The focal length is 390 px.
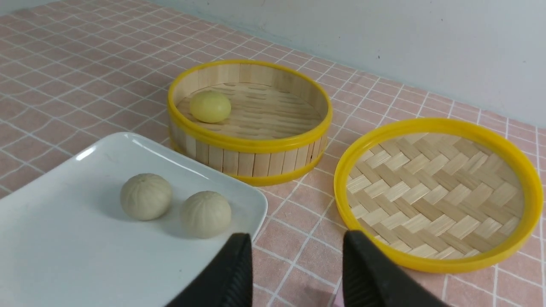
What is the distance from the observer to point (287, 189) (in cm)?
48.1

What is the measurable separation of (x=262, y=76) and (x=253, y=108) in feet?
0.234

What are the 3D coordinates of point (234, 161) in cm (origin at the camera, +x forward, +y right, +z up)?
(45.8, -5.5, -0.1)

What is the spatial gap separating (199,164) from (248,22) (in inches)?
20.05

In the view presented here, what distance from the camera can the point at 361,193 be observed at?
0.479 meters

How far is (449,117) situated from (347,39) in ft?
0.822

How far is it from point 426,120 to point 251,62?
27.6 centimetres

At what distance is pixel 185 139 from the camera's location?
47.3 cm

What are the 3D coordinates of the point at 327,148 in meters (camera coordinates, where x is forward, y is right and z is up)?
(0.564, 0.068, 0.018)

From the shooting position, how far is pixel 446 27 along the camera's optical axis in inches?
26.55

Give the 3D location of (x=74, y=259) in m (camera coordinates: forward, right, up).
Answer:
(0.368, -0.196, -0.094)

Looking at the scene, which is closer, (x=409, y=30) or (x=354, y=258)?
(x=354, y=258)

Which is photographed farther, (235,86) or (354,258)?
(235,86)

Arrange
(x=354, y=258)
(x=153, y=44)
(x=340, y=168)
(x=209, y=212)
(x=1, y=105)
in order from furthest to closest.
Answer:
(x=153, y=44) > (x=1, y=105) > (x=340, y=168) > (x=209, y=212) > (x=354, y=258)

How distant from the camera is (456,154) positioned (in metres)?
0.492

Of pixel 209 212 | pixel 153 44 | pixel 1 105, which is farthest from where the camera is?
pixel 153 44

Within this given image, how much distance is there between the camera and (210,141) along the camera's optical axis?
44.9 centimetres

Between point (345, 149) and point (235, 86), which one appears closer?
point (345, 149)

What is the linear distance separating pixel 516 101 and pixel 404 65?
202 mm

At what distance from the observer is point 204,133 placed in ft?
1.476

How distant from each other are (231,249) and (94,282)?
30.7 cm

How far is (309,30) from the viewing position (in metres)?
0.802

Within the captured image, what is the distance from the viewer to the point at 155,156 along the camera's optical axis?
48.1cm
